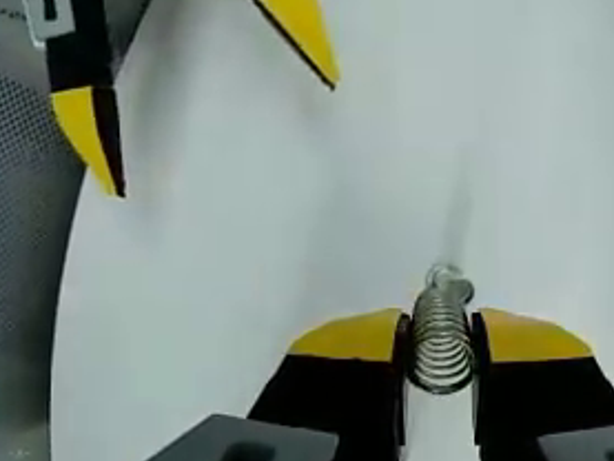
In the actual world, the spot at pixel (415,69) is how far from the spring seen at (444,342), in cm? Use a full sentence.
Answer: Between the spot at pixel (415,69) and the spring seen at (444,342), the distance is 15.8 cm.
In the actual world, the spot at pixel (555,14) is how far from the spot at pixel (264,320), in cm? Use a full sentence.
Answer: Between the spot at pixel (555,14) and the spot at pixel (264,320), the distance is 22.4 cm.
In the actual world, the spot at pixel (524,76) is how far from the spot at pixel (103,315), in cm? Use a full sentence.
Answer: Between the spot at pixel (524,76) and the spot at pixel (103,315), the distance is 26.5 cm.
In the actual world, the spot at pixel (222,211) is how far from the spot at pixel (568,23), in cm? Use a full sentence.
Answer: Between the spot at pixel (222,211) and the spot at pixel (568,23), the distance is 21.2 cm.
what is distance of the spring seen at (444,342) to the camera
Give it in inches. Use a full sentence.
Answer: The spring seen at (444,342) lies at roughly 4.4 in from the camera.
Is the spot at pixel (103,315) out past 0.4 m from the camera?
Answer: No
